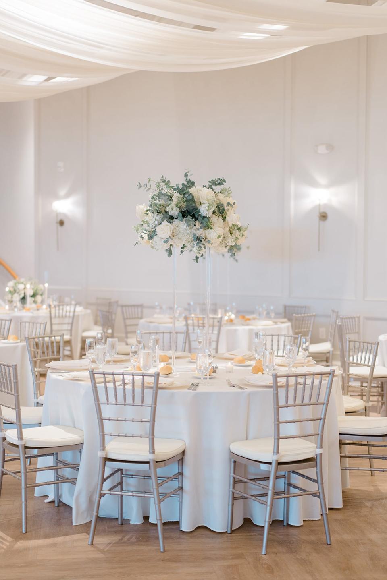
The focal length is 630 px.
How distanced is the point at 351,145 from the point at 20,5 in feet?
18.2

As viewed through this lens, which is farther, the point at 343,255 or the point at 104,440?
the point at 343,255

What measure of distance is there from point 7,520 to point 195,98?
707cm

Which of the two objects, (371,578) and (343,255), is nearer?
(371,578)

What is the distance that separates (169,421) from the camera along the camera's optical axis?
373cm

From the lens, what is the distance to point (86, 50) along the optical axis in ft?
14.4

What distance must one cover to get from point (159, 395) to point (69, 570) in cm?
104

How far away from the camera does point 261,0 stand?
3740mm

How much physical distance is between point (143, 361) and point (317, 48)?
20.6 feet

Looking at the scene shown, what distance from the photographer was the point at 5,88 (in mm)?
4852

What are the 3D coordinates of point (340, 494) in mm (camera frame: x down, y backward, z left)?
(1288, -4000, -924)

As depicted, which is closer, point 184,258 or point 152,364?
point 152,364

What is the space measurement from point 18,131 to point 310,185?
19.0 feet

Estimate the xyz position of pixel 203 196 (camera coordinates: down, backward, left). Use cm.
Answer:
(-60, -407, -7)

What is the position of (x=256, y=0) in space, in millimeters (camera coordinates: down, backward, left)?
(-1704, -3727, -368)

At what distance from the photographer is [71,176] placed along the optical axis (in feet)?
34.0

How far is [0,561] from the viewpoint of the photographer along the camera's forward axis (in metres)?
3.29

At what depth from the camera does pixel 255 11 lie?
12.6 ft

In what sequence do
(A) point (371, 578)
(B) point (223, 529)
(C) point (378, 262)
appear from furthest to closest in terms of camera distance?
1. (C) point (378, 262)
2. (B) point (223, 529)
3. (A) point (371, 578)

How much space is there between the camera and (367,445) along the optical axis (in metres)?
4.21

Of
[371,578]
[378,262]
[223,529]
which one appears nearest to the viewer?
[371,578]

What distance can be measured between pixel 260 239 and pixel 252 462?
582cm

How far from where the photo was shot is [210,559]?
3322 millimetres
